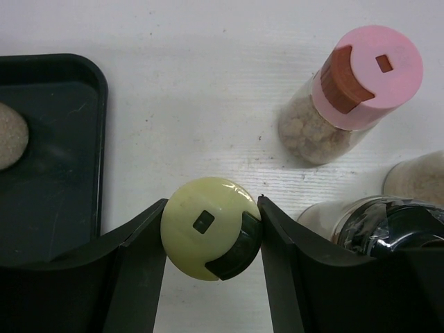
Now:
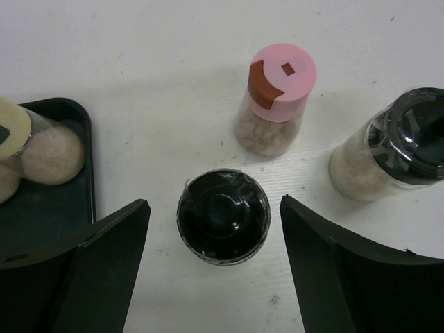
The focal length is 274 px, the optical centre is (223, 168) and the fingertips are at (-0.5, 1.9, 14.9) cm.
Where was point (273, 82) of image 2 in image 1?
[362, 79]
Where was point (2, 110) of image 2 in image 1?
out of view
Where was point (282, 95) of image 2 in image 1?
[372, 99]
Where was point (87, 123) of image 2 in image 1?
[104, 90]
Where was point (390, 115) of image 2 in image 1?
out of view
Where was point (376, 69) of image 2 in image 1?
out of view
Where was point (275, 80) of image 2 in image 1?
[364, 76]
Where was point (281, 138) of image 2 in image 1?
[332, 143]
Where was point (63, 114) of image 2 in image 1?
[75, 74]
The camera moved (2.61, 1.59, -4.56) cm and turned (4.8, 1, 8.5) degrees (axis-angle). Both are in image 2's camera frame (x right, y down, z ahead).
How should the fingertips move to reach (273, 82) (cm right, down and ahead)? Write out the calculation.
In image 1: (362, 79)
Lens distortion: small
Without the rotation = (362, 79) rotated by (-4.8, -1, -8.5) degrees = (340, 86)
Parallax in x = 340 - 273 = 67 px
Pixels from centre = 340 - 223 = 117 px
Depth = (focal length × move right - pixels from centre × move ahead) / parallax = (274 × 2.61 - 117 × (-4.56)) / 67 = (715.14 - (-533.52)) / 67 = 1248.66 / 67 = 18.6 cm
Right of the camera ≈ 3.5 cm
Down from the camera ≈ -6.0 cm
From the fingertips = (right, down, depth) - fingertips = (3.5, -6.0, 18.6) - (-0.5, 1.9, 14.9) = (4.0, -7.9, 3.7) cm
Between the fingers? no
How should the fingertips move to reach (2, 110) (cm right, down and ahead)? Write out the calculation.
In image 1: out of view, so can't triangulate
Estimated depth ≈ 19.4 cm
Right of the camera ≈ -15.9 cm
Down from the camera ≈ -4.2 cm
From the fingertips = (right, down, depth) - fingertips = (-15.9, -4.2, 19.4) - (-0.5, 1.9, 14.9) = (-15.4, -6.1, 4.5) cm
Between the fingers? no
